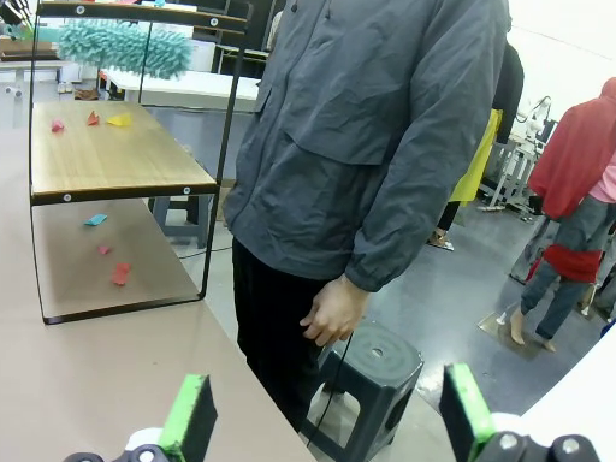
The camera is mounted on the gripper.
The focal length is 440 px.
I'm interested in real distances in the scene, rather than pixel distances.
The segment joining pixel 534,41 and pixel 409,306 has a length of 185.2 inches.
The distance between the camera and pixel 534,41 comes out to 193.7 inches.
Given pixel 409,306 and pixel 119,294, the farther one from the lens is pixel 409,306.
